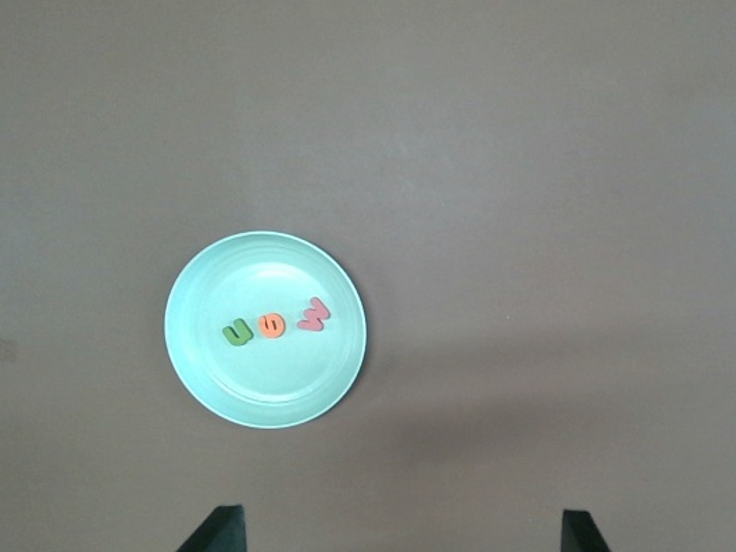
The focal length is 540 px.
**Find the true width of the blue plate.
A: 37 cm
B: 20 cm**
B

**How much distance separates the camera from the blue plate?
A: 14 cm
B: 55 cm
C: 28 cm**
B

